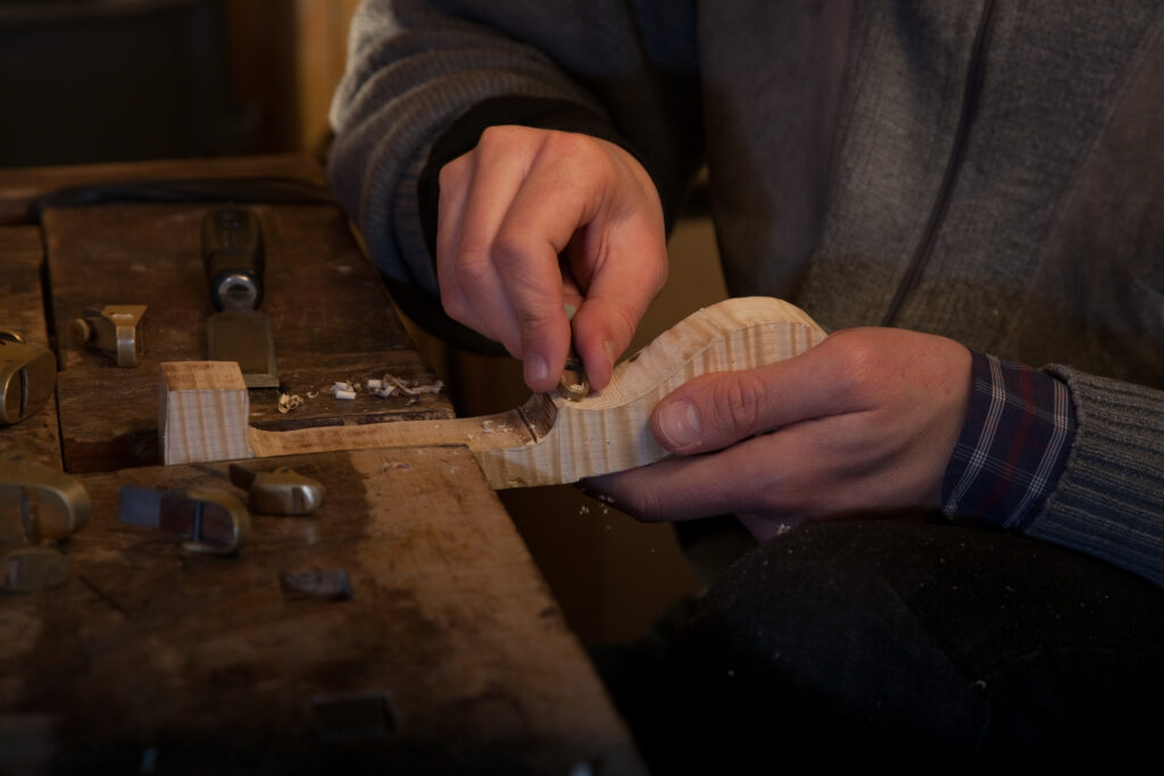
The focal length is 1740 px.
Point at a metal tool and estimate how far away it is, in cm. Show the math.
Position in the image: (238, 293)
Endpoints: (226, 207), (251, 386)
Size in pixels = sqrt((251 - 226)^2 + (386 - 207)^2) = 181 px
True size ≈ 8.1 cm
Distance = focal length * true size / size in pixels = 1740 * 8.1 / 181 = 77.9 cm
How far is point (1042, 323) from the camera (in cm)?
83.6
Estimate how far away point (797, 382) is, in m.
0.661
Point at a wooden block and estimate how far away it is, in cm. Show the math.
Position in the image: (558, 418)
Endpoints: (166, 459), (823, 334)
Size in pixels = sqrt((823 - 166)^2 + (459 - 334)^2) = 669 px
True size ≈ 25.9 cm
Distance = focal length * true size / size in pixels = 1740 * 25.9 / 669 = 67.4 cm
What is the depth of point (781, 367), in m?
0.661
